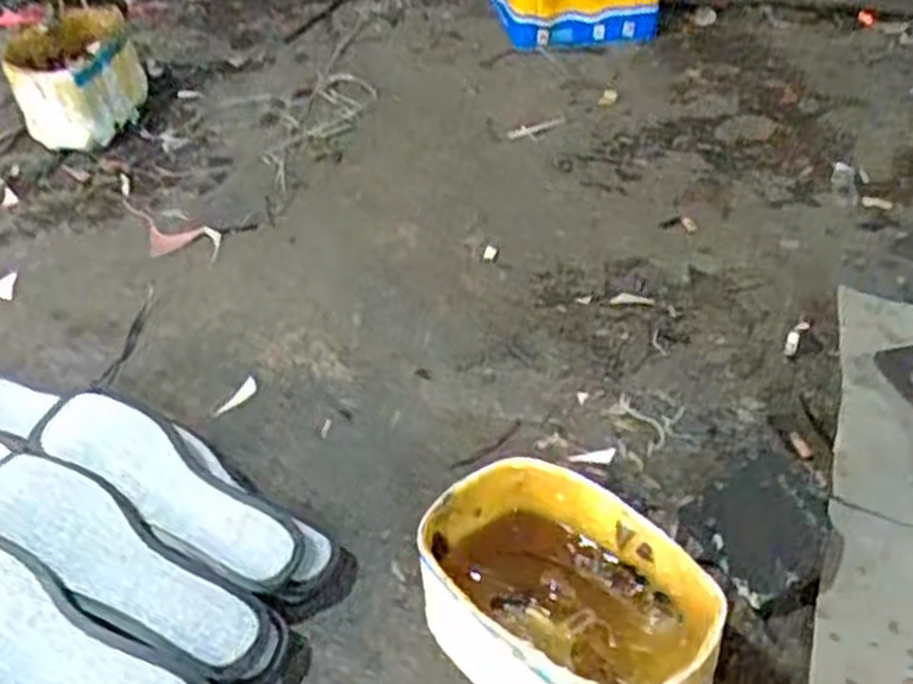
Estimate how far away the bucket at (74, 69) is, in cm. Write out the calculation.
Opposite edges: (50, 16), (106, 147)
Physical size ≈ 19.6 cm
Size in the image = √((106 - 50)² + (147 - 16)²) = 142 px
Focal length ≈ 900 px
Depth = focal length × physical size / size in the image = 900 × 19.6 / 142 = 124.2 cm
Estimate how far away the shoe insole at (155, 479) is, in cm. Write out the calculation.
Opposite edges: (58, 403), (295, 570)
Physical size ≈ 22.0 cm
Size in the image = √((295 - 58)² + (570 - 403)²) = 290 px
Depth = focal length × physical size / size in the image = 900 × 22.0 / 290 = 68.3 cm
